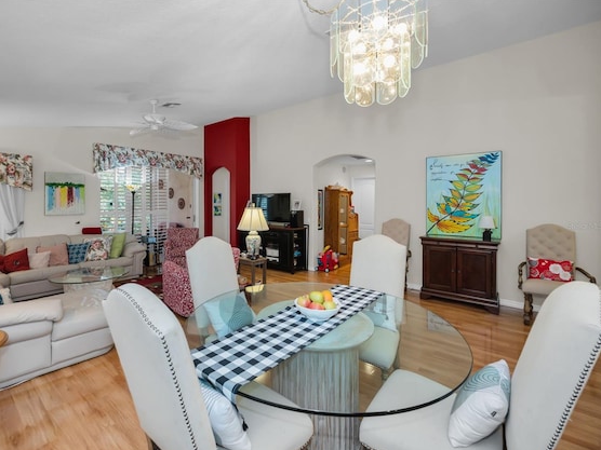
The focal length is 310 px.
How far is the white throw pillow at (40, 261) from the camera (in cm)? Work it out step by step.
Endpoints: (28, 257), (50, 257)
Physical size ≈ 30.9 cm
Size in the image = 50 − 28 = 22 px
Depth = focal length × physical size ÷ size in the image = 310 × 30.9 ÷ 22 = 435.4 cm
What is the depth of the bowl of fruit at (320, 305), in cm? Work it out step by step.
Endpoints: (294, 305), (340, 305)
Physical size ≈ 26.0 cm
Size in the image = 340 − 294 = 46 px
Depth = focal length × physical size ÷ size in the image = 310 × 26.0 ÷ 46 = 175.2 cm
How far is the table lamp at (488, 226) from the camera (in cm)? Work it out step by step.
Endpoints: (483, 215), (490, 241)
Physical size ≈ 33.7 cm
Size in the image = √((490 − 483)² + (241 − 215)²) = 27 px
Depth = focal length × physical size ÷ size in the image = 310 × 33.7 ÷ 27 = 386.9 cm
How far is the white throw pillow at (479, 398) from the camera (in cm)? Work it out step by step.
Endpoints: (490, 363), (471, 444)
Physical size ≈ 28.8 cm
Size in the image = √((490 − 471)² + (444 − 363)²) = 83 px
Depth = focal length × physical size ÷ size in the image = 310 × 28.8 ÷ 83 = 107.6 cm
